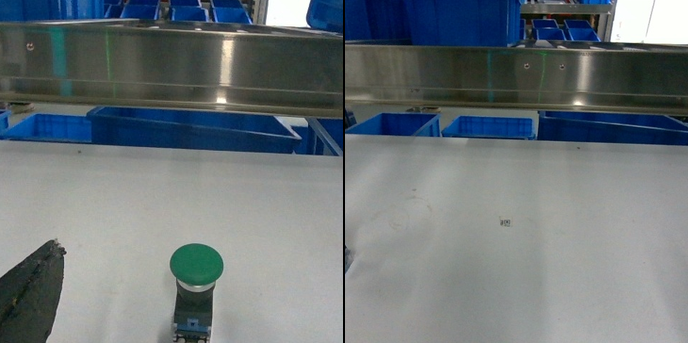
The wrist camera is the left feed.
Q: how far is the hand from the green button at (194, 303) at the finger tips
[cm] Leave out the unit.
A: 18.3
